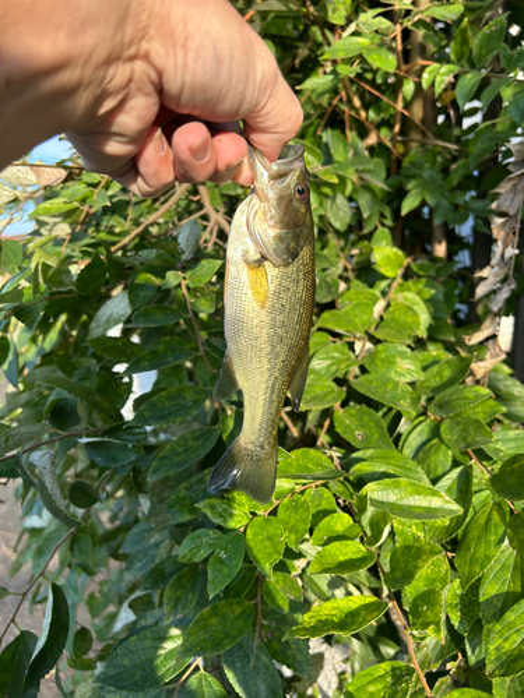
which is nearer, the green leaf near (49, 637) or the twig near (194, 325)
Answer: the green leaf
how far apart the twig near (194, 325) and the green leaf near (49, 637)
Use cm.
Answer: approximately 19.2 cm
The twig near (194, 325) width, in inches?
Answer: approximately 0.1 in
